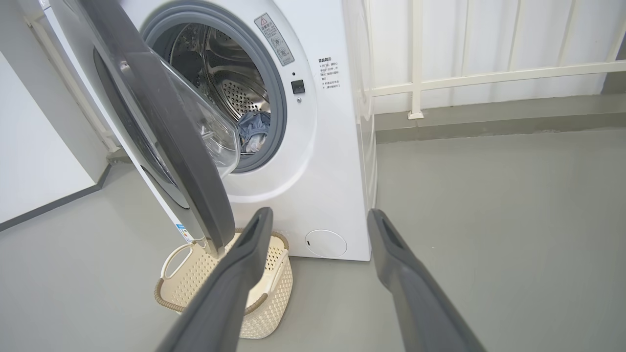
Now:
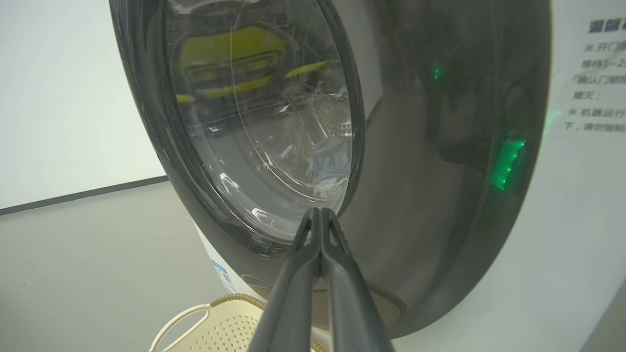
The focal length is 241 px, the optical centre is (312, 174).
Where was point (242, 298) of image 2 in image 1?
hidden
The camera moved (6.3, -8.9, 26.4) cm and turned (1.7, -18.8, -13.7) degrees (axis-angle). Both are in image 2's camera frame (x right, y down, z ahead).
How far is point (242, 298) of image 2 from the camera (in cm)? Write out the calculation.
Match in image 1: hidden, so can't triangulate
Depth by eye ≈ 41.0 cm
